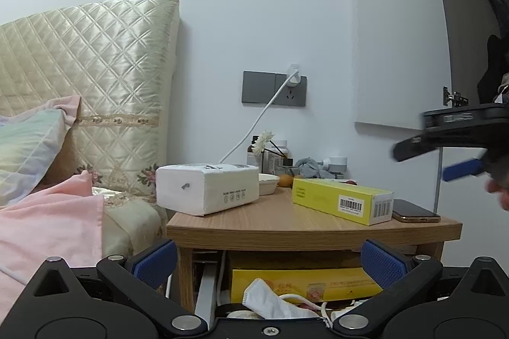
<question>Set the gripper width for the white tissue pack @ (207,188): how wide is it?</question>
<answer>6.1 cm.</answer>
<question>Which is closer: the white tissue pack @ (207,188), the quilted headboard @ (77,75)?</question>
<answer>The white tissue pack.</answer>
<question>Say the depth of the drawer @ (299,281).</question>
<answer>33.1 cm.</answer>
